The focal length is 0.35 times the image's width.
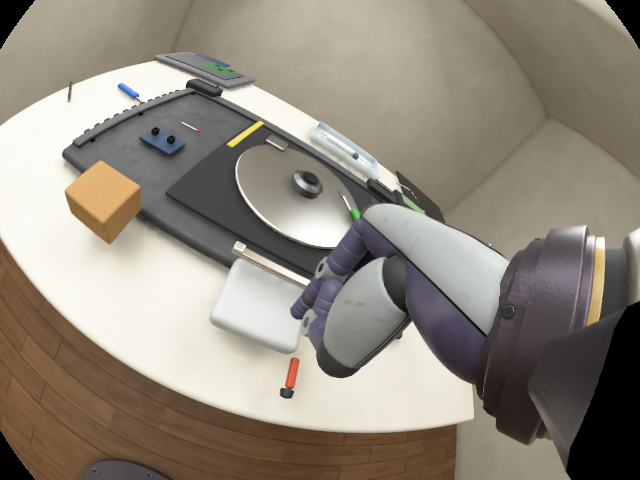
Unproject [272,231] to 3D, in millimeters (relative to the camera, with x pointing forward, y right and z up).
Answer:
(403, -87, 15)

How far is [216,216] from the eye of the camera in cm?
35.1

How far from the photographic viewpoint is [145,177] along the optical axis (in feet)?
1.027

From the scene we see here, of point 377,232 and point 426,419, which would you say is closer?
point 377,232

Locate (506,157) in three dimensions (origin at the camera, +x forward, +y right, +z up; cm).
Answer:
(208.9, 245.0, 108.4)

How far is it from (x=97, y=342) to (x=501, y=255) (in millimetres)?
398

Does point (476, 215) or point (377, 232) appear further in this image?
point (476, 215)

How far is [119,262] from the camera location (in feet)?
0.798

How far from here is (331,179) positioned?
2.029ft

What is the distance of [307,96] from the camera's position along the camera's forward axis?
2124 millimetres

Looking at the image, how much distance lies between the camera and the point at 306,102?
85.64 inches

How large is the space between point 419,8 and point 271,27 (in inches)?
60.89

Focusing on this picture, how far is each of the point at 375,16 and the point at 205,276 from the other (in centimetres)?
261.2

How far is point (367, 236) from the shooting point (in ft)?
0.372

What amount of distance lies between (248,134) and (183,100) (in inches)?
10.45

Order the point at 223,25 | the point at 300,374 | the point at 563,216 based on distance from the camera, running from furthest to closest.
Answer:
the point at 223,25, the point at 563,216, the point at 300,374

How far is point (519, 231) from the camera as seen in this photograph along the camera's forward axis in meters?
1.673

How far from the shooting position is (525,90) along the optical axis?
142.1 centimetres

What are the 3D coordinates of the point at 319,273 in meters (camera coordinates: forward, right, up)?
(0.156, 0.000, -0.023)

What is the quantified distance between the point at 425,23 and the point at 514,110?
4.803 feet

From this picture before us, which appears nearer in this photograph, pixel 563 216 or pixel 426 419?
pixel 426 419

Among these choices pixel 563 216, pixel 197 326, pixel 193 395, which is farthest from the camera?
pixel 563 216

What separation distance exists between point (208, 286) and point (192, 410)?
0.789 metres
